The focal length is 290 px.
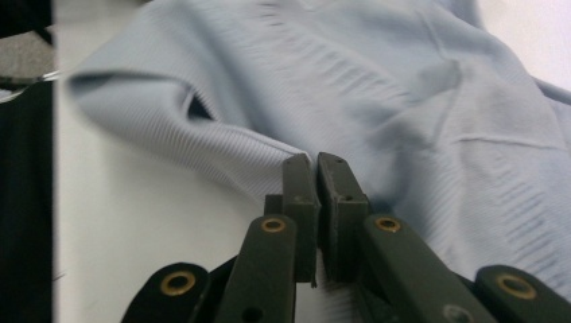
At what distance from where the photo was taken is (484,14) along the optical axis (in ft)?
0.743

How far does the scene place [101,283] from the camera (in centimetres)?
14.7

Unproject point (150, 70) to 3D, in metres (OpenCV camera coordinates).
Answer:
(-0.062, -0.042, 0.135)

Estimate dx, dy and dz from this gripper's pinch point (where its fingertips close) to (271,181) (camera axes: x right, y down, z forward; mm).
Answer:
(-14, 1, 2)

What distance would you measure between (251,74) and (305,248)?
0.331 feet

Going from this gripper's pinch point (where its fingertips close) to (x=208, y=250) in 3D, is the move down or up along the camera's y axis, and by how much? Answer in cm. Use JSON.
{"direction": "down", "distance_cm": 4.0}

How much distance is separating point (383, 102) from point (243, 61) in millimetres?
77

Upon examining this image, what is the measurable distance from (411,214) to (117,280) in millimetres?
143

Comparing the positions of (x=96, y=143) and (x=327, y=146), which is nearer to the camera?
(x=327, y=146)

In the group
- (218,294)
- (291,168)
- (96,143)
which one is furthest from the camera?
(96,143)

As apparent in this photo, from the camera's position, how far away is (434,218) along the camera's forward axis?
95mm

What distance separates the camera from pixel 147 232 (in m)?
0.158

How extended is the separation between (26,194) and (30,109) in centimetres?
9.3

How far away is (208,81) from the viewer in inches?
5.71

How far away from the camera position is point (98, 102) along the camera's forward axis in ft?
0.403

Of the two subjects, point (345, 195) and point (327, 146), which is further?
point (327, 146)

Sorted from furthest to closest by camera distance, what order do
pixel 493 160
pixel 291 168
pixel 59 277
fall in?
pixel 59 277
pixel 493 160
pixel 291 168

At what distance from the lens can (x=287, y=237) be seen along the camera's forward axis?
0.214 ft

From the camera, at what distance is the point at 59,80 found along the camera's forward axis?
0.697ft

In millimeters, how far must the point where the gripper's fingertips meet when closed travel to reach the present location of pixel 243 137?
30

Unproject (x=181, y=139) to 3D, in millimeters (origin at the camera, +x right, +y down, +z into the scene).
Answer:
(-42, -9, 118)

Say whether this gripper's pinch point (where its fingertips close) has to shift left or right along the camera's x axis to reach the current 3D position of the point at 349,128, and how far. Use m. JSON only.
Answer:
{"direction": "right", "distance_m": 0.023}

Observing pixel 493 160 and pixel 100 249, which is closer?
pixel 493 160

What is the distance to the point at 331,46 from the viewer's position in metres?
0.178

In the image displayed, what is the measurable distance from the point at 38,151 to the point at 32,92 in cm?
7.9

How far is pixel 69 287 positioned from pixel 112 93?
0.330 feet

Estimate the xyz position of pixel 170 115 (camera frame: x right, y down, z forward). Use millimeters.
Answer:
(-47, -19, 120)
